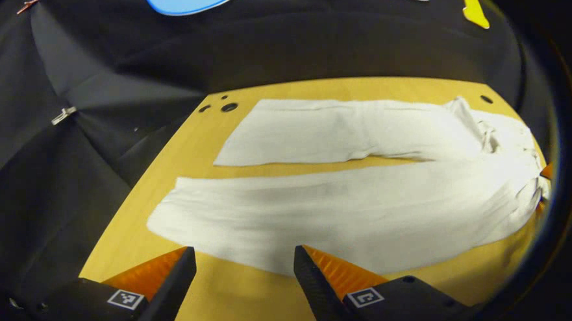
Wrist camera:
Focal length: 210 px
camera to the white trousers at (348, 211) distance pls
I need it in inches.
9.8 in or so.
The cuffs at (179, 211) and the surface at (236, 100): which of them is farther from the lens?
The surface at (236, 100) is further.
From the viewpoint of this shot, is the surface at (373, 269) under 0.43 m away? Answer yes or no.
yes
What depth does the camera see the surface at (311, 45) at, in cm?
The camera is 43.8 cm from the surface at (311, 45).
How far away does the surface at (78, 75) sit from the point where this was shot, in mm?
I'd say 352 mm.
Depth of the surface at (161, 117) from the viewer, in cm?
Its depth is about 60.6 cm.
